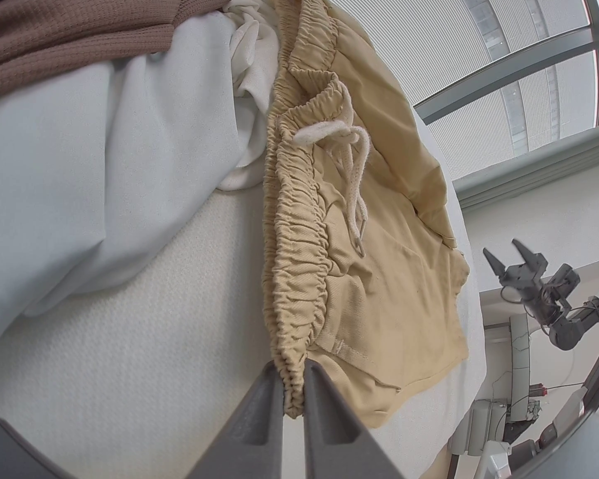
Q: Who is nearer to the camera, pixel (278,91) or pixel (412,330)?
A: pixel (278,91)
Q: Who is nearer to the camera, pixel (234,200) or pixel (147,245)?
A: pixel (147,245)
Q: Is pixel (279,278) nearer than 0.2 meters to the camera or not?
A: Yes
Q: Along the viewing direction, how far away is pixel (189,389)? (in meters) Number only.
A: 0.068
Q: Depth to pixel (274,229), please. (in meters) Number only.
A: 0.095
